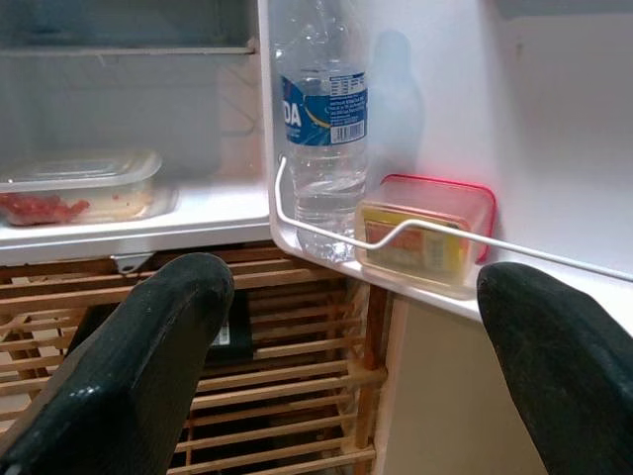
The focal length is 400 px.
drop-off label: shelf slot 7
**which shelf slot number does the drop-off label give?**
the label says shelf slot 7.

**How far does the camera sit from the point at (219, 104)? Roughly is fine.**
about 55 cm

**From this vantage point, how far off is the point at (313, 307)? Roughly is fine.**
about 72 cm

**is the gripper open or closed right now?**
the gripper is open, with its two dark fingers spread apart.

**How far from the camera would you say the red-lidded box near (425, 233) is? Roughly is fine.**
about 25 cm

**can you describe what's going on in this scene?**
the gripper is in front of an open fridge. a clear bottle with a blue label and a plastic box with a red lid sit in the door rack, and another clear container with red food in it is on the left. below the fridge there's a slatted wooden rack.

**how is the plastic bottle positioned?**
standing upright

